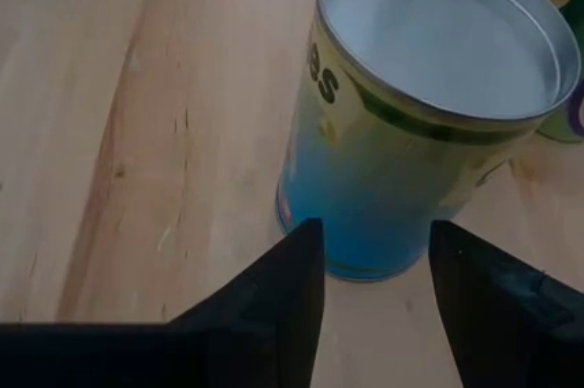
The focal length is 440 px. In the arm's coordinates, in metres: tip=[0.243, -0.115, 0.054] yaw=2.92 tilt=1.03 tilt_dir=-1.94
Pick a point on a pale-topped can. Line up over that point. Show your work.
Pale-topped can: pixel (436, 96)
Where the gripper would land: (332, 325)
Gap right in the image ≈ 0.003 m
Gap up in the image ≈ 0.021 m
Image right, in the arm's axes = (cos(yaw), sin(yaw)) = (cos(2.92), sin(2.92)) = (-0.976, 0.220)
Image up, in the arm's axes = (-sin(yaw), cos(yaw)) = (-0.220, -0.976)
Move = gap right × image right + gap up × image up = 0.003 × (-0.976, 0.220) + 0.021 × (-0.220, -0.976) = (-0.008, -0.020) m
Goal = tip + move = (0.243, -0.115) + (-0.008, -0.020) = (0.235, -0.135) m
Length of the move = √((-0.008)² + (-0.020)²) = 0.022 m
Lined up already (within 0.02 m)? 0.022 ≥ 0.02, so no
